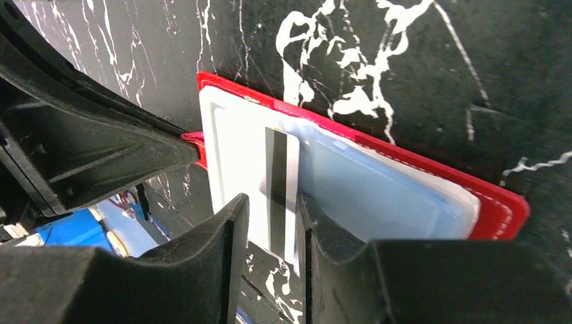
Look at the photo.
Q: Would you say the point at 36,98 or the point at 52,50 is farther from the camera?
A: The point at 52,50
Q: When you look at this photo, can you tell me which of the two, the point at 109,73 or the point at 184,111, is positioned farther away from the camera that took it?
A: The point at 109,73
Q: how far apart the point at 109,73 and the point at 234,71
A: Roughly 18.9 centimetres
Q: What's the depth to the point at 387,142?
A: Roughly 10.9 centimetres
